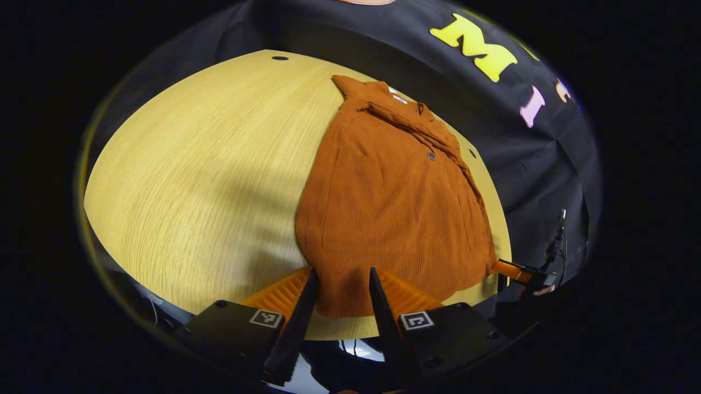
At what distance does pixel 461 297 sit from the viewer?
218mm

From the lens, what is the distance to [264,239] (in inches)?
5.53

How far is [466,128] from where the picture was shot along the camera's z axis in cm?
63.1

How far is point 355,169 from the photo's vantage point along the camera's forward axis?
21.3cm

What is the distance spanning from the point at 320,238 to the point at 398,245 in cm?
9.0

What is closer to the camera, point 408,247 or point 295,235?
point 295,235

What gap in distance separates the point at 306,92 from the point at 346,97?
0.268ft

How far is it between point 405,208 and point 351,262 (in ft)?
0.354

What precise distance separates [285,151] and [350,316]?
214 millimetres

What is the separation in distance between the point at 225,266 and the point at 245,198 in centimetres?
7.5

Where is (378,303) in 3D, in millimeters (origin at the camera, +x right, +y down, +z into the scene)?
(19, 81, 98)

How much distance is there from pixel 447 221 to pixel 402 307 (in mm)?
203

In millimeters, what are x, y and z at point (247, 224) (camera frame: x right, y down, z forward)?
(-93, 25, 139)

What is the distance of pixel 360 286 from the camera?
150 mm

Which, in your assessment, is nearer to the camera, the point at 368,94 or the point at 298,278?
the point at 298,278

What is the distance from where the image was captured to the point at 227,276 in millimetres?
109

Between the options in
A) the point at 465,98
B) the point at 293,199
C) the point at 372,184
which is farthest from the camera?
the point at 465,98

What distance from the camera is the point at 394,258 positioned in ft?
0.587

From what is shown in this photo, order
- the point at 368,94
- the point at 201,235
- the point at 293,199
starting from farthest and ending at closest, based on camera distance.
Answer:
the point at 368,94 > the point at 293,199 > the point at 201,235

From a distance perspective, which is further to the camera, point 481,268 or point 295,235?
point 481,268

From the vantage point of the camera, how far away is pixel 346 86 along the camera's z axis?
12.16 inches

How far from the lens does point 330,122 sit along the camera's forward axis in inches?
9.91

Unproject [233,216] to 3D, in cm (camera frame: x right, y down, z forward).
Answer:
(-10.6, 1.8, 13.5)
